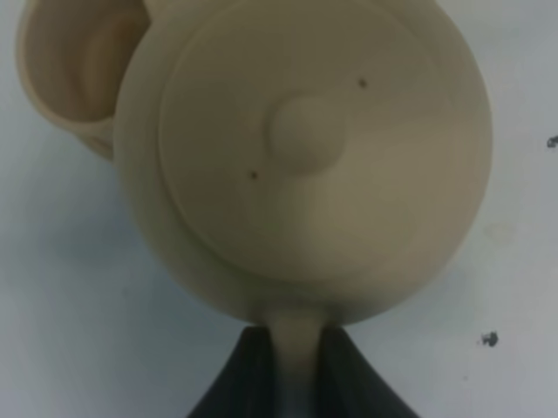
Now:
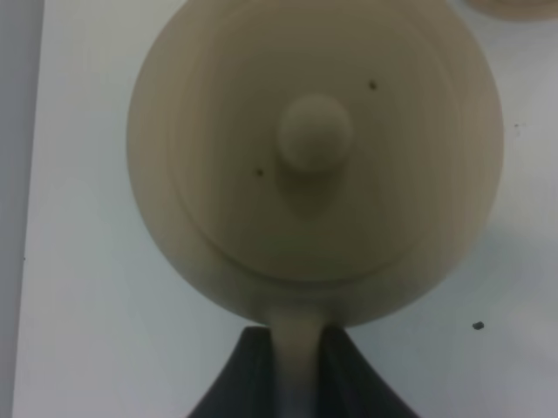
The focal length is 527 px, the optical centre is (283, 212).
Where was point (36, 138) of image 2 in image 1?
out of view
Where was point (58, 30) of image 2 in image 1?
out of view
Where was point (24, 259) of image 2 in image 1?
out of view
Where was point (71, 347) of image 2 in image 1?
out of view
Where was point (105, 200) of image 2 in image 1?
out of view
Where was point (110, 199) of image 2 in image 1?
out of view
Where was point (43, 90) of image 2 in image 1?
out of view
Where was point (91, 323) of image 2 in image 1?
out of view
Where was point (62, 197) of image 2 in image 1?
out of view
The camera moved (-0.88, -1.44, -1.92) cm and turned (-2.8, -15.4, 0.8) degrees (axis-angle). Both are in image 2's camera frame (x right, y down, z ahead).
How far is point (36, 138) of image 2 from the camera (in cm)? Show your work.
Same point in image 1: out of view, so can't triangulate
Estimated depth ≈ 29.9 cm
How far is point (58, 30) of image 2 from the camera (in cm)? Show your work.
Same point in image 1: out of view, so can't triangulate
Estimated depth ≈ 28.6 cm
